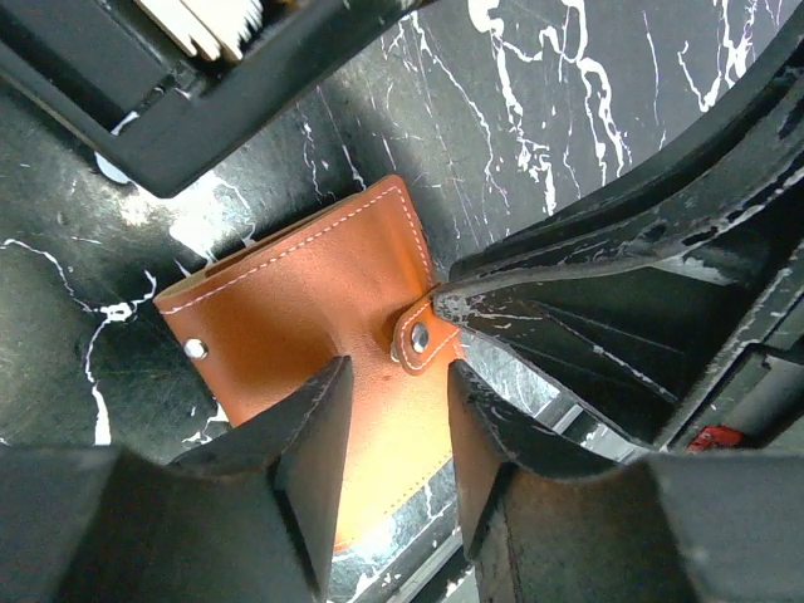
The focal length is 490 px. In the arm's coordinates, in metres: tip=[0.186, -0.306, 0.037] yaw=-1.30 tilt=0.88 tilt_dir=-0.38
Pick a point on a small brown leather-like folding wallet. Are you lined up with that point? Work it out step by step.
Small brown leather-like folding wallet: at (339, 283)
Where the gripper would land if lowered straight down: (378, 360)
Offset right in the picture ≈ -0.013 m
Offset up in the picture ≈ 0.027 m
Picture right, in the arm's axes = (cos(yaw), sin(yaw)) = (cos(-1.30), sin(-1.30)) = (0.267, -0.964)
Picture up, in the arm's axes = (-sin(yaw), cos(yaw)) = (0.964, 0.267)
Move = offset right * picture right + offset up * picture up = -0.013 * (0.267, -0.964) + 0.027 * (0.964, 0.267) = (0.023, 0.020) m
Target = tip + move = (0.186, -0.306) + (0.023, 0.020) = (0.209, -0.286) m
Distance to move = sqrt(0.023^2 + 0.020^2) = 0.030 m
Lined up (within 0.02 m)? 0.030 >= 0.02, so no
